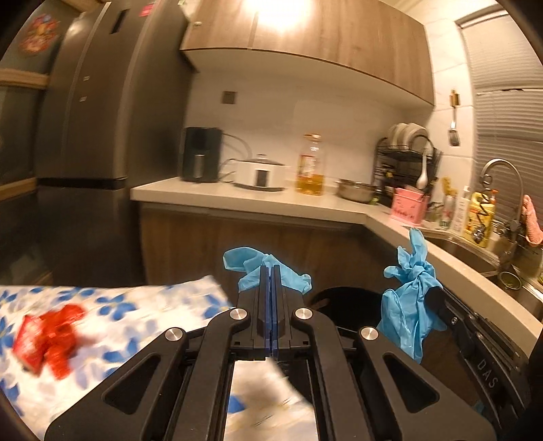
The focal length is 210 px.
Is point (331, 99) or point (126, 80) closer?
point (126, 80)

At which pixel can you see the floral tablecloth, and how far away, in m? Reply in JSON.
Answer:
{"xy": [136, 305], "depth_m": 0.344}

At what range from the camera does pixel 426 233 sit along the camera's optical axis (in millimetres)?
697

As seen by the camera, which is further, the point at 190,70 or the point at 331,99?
the point at 331,99

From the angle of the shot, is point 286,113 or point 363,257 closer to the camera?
point 363,257

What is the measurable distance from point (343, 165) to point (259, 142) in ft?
1.882

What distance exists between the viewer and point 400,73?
811mm

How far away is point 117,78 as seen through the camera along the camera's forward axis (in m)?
0.480

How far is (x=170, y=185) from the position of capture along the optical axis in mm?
878

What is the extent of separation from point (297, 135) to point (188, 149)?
665 mm

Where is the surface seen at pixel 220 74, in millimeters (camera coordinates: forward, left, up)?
(1093, 323, 957)

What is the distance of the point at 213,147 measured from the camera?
41.12 inches

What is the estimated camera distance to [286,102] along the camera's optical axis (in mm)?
1178

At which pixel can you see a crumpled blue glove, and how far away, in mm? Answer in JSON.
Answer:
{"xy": [292, 278], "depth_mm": 132}

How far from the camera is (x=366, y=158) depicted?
1.299 m

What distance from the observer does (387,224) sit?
649mm

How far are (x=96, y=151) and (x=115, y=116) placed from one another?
0.152 m

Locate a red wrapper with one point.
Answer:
(51, 336)

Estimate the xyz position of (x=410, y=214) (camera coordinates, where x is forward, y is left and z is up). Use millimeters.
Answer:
(726, -576, 31)

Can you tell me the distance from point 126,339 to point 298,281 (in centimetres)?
32.3
